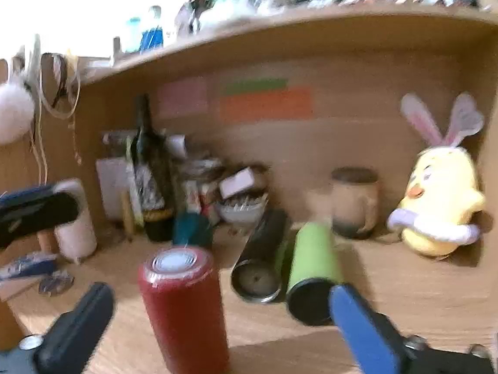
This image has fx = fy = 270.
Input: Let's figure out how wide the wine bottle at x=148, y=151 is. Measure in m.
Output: 0.07 m
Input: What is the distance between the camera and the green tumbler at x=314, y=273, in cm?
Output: 27 cm
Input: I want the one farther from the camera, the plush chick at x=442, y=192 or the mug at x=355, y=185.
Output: the mug
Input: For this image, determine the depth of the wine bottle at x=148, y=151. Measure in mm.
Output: 486 mm
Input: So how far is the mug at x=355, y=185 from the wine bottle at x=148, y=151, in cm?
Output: 38 cm
